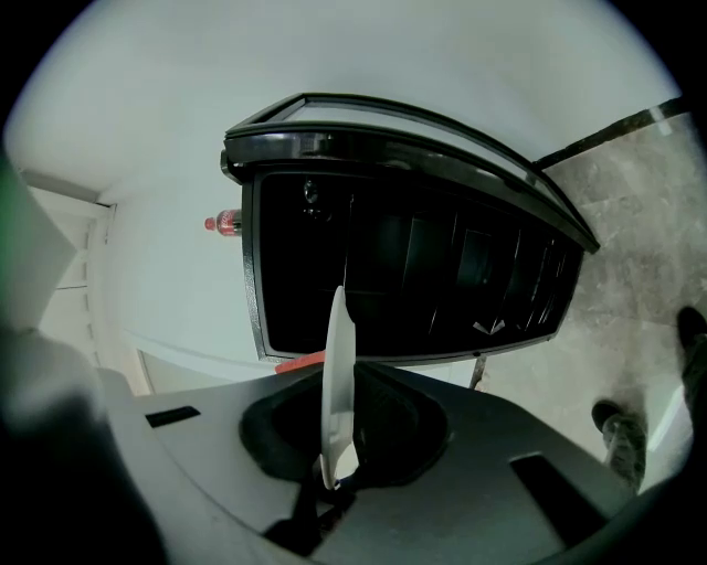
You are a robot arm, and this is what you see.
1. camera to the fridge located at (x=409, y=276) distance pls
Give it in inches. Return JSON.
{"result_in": 24.1}
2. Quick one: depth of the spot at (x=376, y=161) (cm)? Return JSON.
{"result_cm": 19.9}
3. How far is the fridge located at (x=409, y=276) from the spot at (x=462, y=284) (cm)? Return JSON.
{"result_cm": 25.5}
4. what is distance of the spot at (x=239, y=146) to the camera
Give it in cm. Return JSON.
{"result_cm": 15.8}
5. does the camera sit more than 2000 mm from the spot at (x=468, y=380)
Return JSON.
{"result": false}
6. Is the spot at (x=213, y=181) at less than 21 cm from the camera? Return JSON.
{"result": false}
